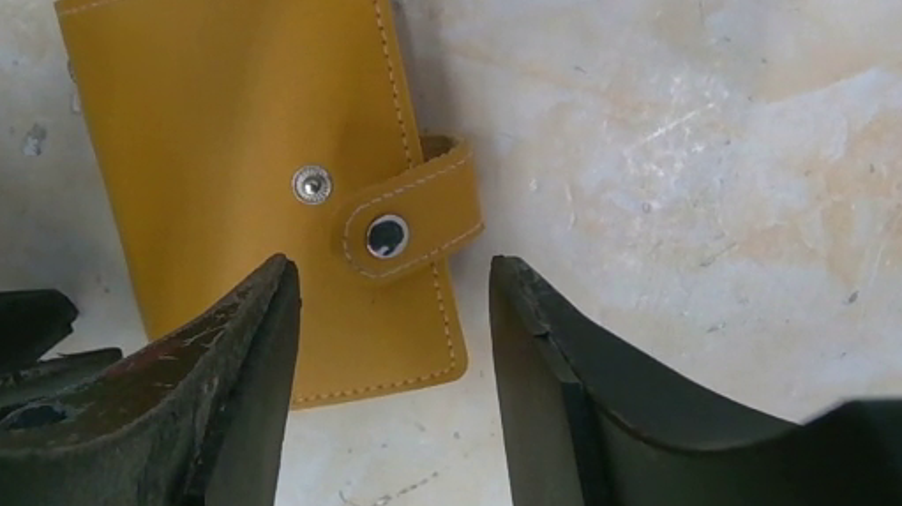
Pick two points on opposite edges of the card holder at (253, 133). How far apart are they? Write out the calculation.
Real size: about 8.3 cm
Edges: (117, 225), (454, 137)
Size in pixels = sqrt((454 - 117)^2 + (225 - 137)^2) = 348 px
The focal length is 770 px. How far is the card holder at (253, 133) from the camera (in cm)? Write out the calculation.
Depth = focal length * real size / size in pixels = 770 * 8.3 / 348 = 18.4 cm
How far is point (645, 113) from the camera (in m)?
0.180
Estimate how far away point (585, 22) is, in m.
0.177
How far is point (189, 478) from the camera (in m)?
0.074
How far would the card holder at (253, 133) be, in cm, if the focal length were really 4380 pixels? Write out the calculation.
Depth = focal length * real size / size in pixels = 4380 * 8.3 / 348 = 104.5 cm
